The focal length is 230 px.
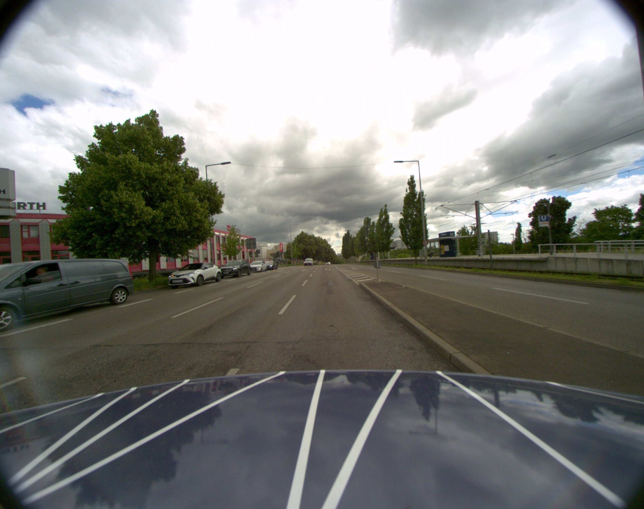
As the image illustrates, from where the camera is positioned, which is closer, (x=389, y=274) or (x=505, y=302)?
(x=505, y=302)

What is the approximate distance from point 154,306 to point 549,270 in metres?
24.5

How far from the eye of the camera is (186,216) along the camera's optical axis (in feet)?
49.0

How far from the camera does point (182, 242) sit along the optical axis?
60.7ft

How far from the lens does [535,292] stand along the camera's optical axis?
28.6 ft

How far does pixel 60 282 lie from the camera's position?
23.0 ft

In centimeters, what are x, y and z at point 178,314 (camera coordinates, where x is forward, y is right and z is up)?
(710, -454, -181)

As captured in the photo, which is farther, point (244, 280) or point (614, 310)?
point (244, 280)

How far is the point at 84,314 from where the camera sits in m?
7.96

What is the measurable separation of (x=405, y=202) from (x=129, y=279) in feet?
85.2

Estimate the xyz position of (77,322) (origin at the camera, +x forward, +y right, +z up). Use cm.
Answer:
(661, -718, -192)

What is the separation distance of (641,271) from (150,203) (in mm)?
28844

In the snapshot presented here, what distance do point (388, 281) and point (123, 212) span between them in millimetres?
15093

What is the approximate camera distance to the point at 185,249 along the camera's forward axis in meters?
17.4

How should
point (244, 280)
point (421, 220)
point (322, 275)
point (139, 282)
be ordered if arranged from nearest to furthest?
point (139, 282) < point (244, 280) < point (322, 275) < point (421, 220)

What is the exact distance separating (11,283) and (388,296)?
12277 millimetres

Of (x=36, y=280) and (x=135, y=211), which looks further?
(x=135, y=211)

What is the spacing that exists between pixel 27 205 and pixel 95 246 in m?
24.1

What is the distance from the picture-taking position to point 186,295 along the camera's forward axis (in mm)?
11120

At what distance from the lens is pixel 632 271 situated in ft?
40.5

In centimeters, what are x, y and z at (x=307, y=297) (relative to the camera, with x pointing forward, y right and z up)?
(931, -66, -166)

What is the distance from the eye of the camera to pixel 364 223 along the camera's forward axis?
48.7m

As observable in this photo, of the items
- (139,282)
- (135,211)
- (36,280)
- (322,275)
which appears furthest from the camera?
(322,275)
